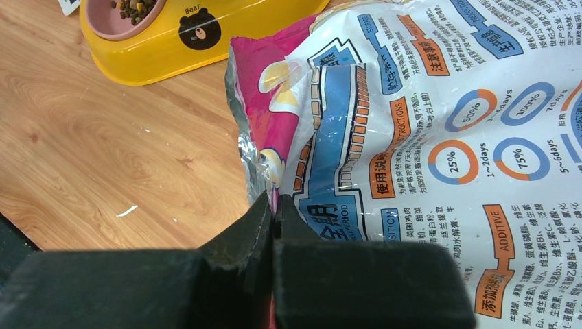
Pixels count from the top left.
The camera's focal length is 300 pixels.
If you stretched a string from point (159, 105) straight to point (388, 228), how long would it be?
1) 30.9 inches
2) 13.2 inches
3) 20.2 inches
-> 2
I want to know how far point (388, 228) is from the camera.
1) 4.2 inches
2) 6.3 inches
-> 2
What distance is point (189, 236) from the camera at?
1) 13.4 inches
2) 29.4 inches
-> 1
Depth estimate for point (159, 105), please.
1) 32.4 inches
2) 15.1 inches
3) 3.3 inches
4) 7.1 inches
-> 2
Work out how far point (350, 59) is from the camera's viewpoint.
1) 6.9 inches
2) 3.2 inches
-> 1
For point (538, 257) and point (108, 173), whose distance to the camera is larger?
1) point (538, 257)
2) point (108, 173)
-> 2
